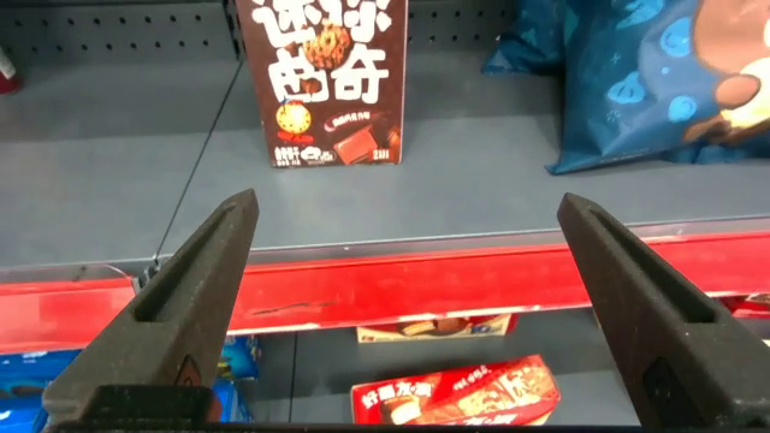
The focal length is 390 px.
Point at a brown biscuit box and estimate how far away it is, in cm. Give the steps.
Location: (325, 43)
Endpoints: (255, 83), (403, 83)
Apparent size = 403 − 255 = 148 px
Actual size ≈ 8.7 cm
Distance from the camera = focal length × actual size ÷ apparent size = 390 × 8.7 ÷ 148 = 22.9 cm
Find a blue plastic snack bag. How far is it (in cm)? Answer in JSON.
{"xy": [669, 55], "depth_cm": 22.7}
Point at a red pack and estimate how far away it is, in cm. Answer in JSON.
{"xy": [503, 392], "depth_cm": 46.5}
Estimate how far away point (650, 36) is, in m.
0.229
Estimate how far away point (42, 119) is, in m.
0.328
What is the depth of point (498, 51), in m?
0.397
